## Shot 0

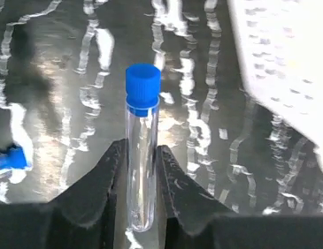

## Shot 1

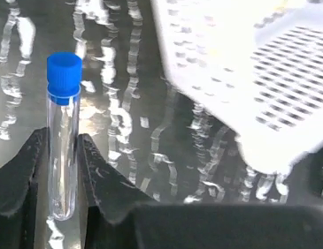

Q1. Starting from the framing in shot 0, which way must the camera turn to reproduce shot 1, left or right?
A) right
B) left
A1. A)

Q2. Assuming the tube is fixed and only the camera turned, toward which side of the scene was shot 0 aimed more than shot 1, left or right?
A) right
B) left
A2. B)

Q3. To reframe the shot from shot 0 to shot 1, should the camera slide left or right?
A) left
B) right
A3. B)

